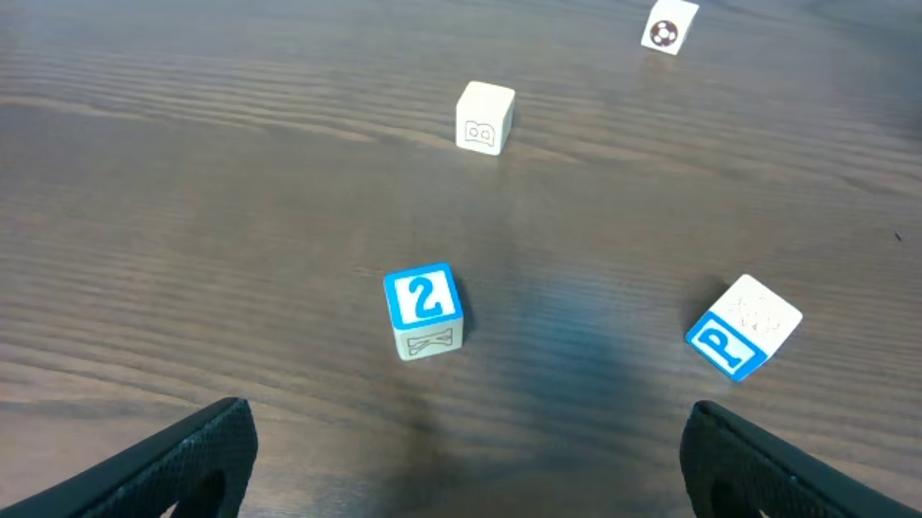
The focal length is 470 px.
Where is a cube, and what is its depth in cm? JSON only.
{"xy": [746, 324], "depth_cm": 19.9}
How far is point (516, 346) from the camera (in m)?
0.224
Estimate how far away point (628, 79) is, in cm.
35.4
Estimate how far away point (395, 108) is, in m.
0.327
